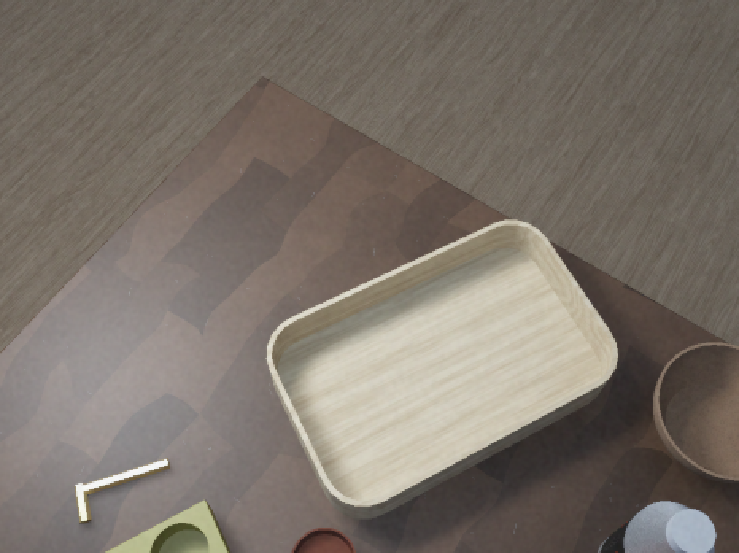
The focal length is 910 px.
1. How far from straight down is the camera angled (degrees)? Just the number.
26
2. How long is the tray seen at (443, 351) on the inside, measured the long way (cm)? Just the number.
27.5
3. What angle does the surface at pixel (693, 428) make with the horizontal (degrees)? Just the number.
0
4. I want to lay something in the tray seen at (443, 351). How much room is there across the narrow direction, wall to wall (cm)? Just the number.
17.0
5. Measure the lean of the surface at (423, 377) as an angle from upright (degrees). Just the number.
90
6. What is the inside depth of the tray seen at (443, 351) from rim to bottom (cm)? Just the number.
4.7
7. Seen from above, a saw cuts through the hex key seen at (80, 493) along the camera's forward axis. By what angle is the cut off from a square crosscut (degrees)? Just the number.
18
